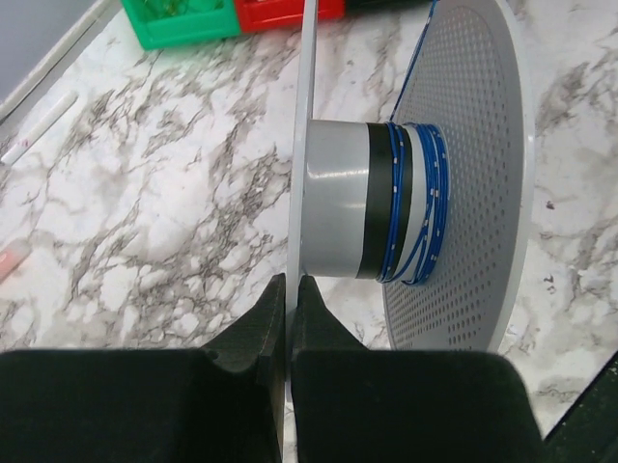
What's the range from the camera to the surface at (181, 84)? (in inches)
18.4 inches.
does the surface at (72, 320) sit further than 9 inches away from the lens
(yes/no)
Yes.
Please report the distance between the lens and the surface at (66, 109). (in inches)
The surface at (66, 109) sits about 18.8 inches away.
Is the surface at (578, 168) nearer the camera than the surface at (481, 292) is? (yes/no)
No.
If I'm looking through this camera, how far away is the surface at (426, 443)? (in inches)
Approximately 1.1 inches.
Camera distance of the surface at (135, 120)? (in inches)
Close to 18.4 inches.
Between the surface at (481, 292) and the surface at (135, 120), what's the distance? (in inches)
approx 18.4 inches
